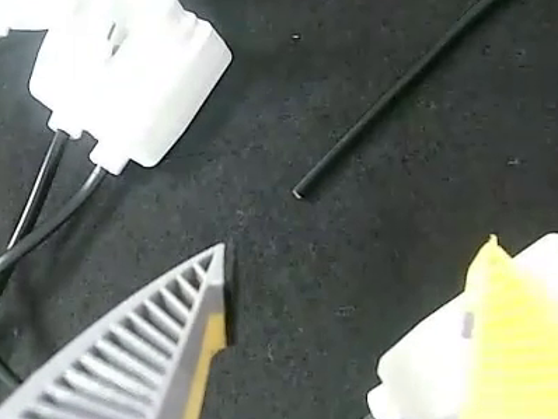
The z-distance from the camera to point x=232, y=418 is 18 cm.
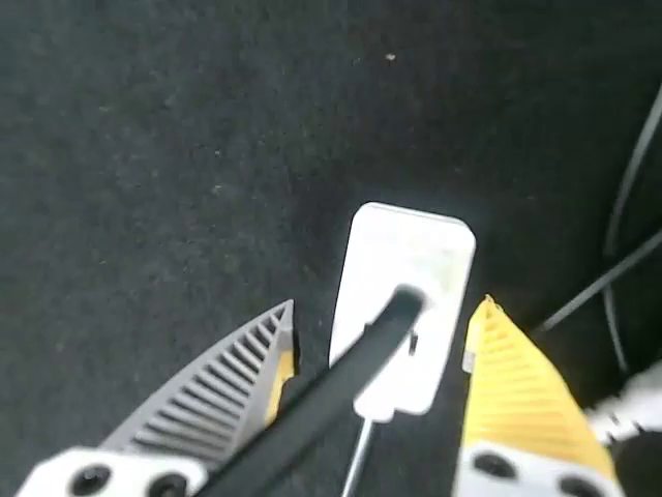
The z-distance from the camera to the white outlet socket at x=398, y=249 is 10 cm.
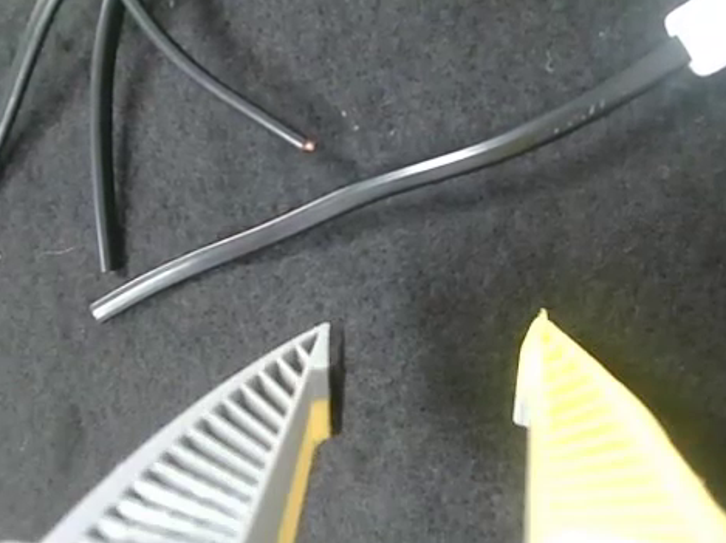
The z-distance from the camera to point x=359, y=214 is 14 cm.
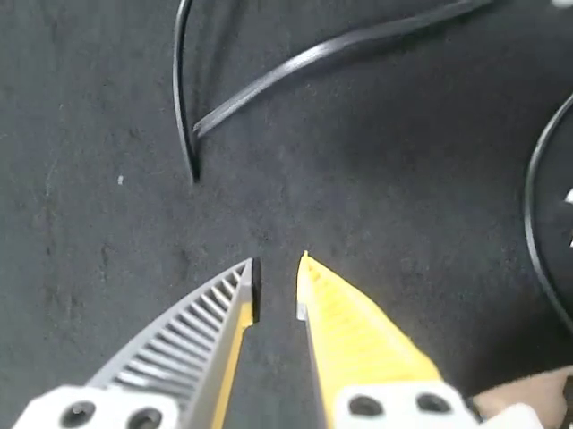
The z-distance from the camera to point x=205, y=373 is 8 cm.
